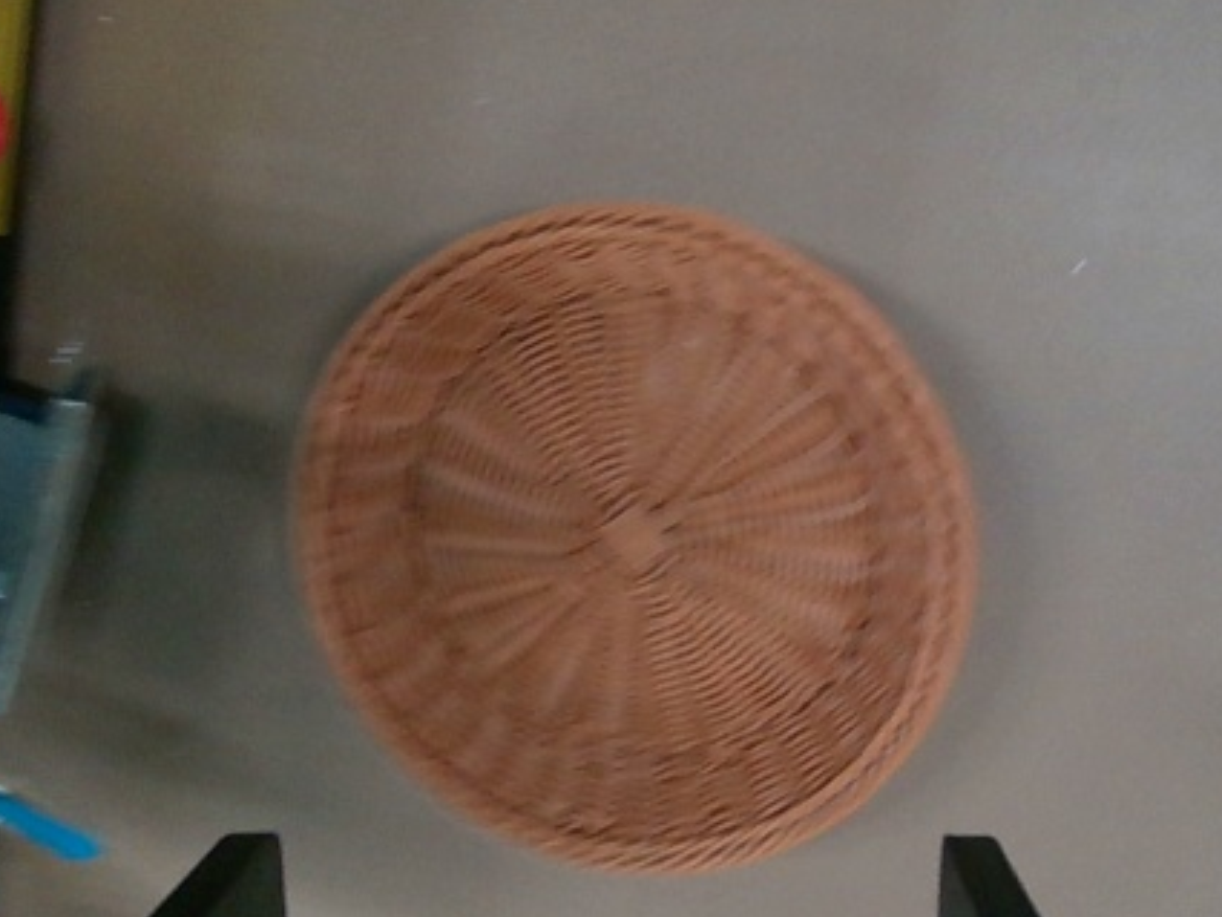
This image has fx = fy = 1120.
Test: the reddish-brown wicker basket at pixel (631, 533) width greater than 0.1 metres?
yep
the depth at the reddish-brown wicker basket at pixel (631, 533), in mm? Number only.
505
